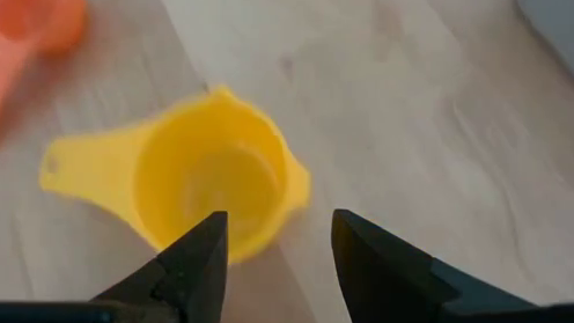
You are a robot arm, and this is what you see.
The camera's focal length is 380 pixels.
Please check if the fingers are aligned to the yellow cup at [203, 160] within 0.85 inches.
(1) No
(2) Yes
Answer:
1
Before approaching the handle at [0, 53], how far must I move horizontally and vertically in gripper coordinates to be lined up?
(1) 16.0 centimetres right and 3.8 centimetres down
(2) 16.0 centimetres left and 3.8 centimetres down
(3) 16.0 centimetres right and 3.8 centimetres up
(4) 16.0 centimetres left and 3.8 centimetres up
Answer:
4
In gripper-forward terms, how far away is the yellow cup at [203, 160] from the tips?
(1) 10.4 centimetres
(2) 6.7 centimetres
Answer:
1
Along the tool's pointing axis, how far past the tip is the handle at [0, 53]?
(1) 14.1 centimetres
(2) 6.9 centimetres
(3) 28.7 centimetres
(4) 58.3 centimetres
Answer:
1
